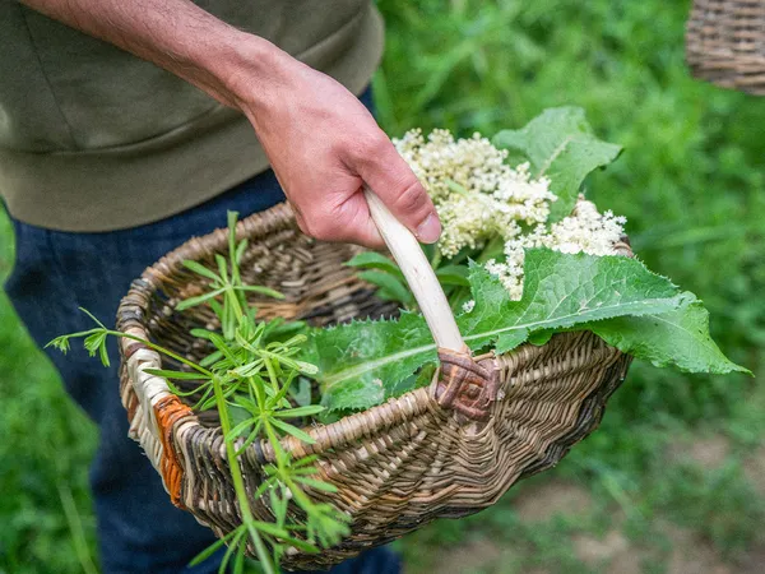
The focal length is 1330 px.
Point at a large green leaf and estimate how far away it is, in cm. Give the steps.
Pixel: (488, 323)
Opposite edges: (318, 376), (667, 279)
Span in the image = √((667 − 318)² + (376 − 279)²) = 362 px
True span ≈ 27.3 cm
Depth = focal length × true span ÷ span in the image = 1330 × 27.3 ÷ 362 = 100.3 cm
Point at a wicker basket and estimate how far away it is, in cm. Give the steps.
Pixel: (374, 441)
Opposite edges: (121, 353), (576, 441)
Span in the image = √((576 − 121)² + (441 − 353)²) = 463 px
True span ≈ 33.4 cm
Depth = focal length × true span ÷ span in the image = 1330 × 33.4 ÷ 463 = 95.9 cm
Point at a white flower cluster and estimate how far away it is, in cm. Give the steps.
Pixel: (500, 206)
Opposite edges: (393, 142), (615, 254)
Span in the image = √((615 − 393)² + (254 − 142)²) = 249 px
True span ≈ 20.6 cm
Depth = focal length × true span ÷ span in the image = 1330 × 20.6 ÷ 249 = 110.0 cm
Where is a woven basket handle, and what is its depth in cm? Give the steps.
Pixel: (440, 320)
Opposite edges: (369, 188), (483, 417)
Span in the image = √((483 − 369)² + (417 − 188)²) = 256 px
True span ≈ 17.8 cm
Depth = focal length × true span ÷ span in the image = 1330 × 17.8 ÷ 256 = 92.5 cm
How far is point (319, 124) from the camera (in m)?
0.922
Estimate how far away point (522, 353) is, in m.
0.939
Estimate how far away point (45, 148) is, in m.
1.129
